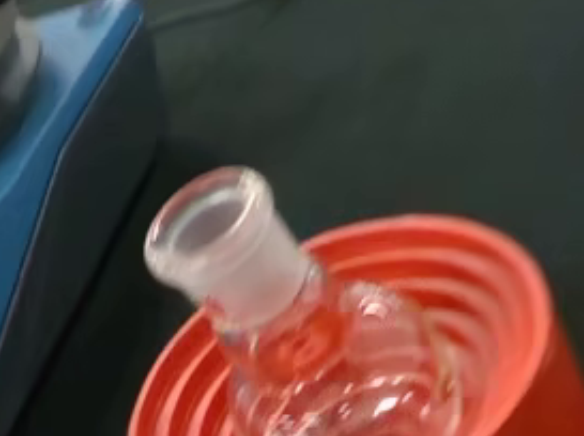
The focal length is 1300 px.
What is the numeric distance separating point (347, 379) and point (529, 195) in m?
0.13

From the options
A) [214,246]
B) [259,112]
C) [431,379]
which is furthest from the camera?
[259,112]

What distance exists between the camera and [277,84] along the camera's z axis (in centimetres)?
48.7

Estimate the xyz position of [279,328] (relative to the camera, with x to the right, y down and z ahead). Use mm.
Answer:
(-2, 21, 252)

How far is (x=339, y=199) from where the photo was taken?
406mm

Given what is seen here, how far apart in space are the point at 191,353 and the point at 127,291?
0.12 meters

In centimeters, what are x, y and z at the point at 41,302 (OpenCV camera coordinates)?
(-7.4, 2.5, 38.7)

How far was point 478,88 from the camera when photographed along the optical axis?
42.5 cm

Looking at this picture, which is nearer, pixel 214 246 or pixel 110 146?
pixel 214 246

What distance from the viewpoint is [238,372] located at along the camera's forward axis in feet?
0.87

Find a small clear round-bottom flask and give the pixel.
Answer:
(309,349)

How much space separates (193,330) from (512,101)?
0.16 metres

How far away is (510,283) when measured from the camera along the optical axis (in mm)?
273

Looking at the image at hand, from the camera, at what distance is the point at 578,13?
0.44 m

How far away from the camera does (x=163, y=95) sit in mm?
518

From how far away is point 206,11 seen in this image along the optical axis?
56.7 centimetres

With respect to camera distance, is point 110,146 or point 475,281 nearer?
point 475,281
